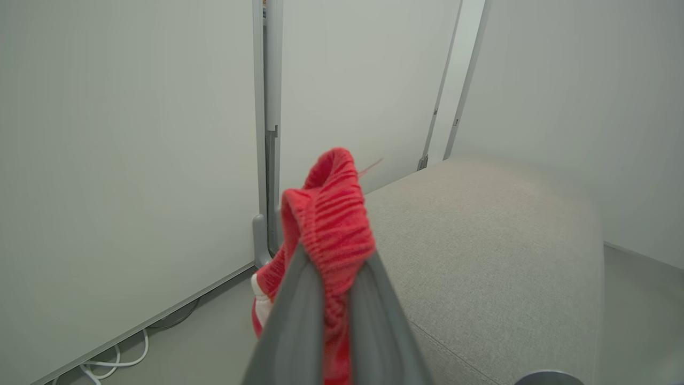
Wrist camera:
**how far apart pixel (111,29) and pixel (128,329)
(a) 35.2 centimeters
(b) 62.6 centimeters**
(b)

**What's the camera's distance to pixel (117,77)?
(a) 42.4 centimeters
(b) 131.9 centimeters
(c) 74.8 centimeters
(d) 24.0 centimeters**
(a)

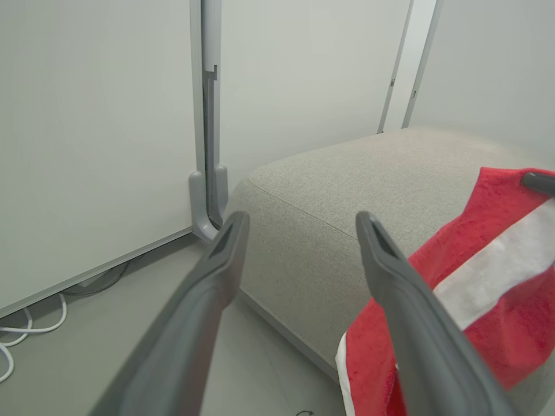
**how far apart pixel (218,58) and pixel (311,84)
(a) 25.5 centimeters
(b) 37.5 centimeters**
(b)

**What's the camera's distance to pixel (218,58)?
(a) 660.5 centimeters
(b) 67.1 centimeters
(c) 143.8 centimeters
(d) 308.2 centimeters**
(b)

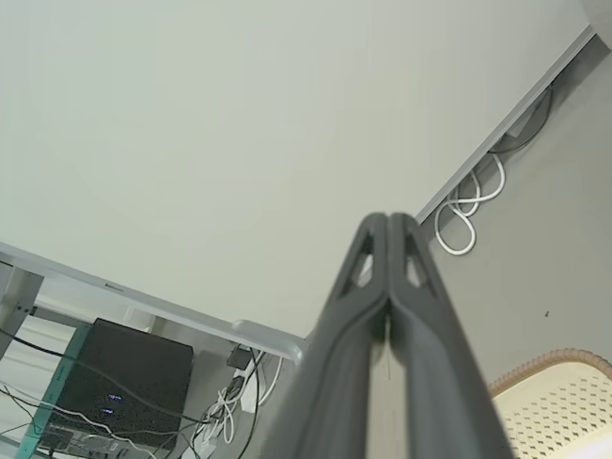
**how far apart pixel (483,228) and pixel (314,184)
(a) 14.5 centimeters
(b) 67.1 centimeters
(c) 31.1 centimeters**
(c)

**What's the camera's distance to pixel (483,228)?
(a) 9.1 centimeters
(b) 78.0 centimeters
(c) 18.6 centimeters
(d) 38.1 centimeters**
(b)

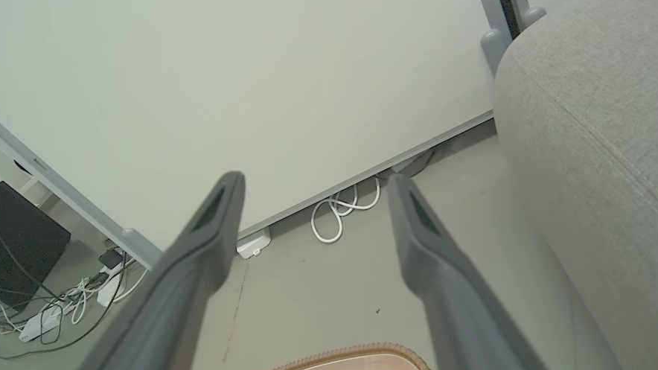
**how far apart pixel (55,334) and pixel (0,240)
(a) 43.6 centimeters
(b) 27.5 centimeters
(c) 69.3 centimeters
(d) 17.3 centimeters**
(c)

**What's the camera's distance to pixel (218,25)?
(a) 31.6 centimeters
(b) 7.9 centimeters
(c) 63.2 centimeters
(d) 15.8 centimeters**
(c)

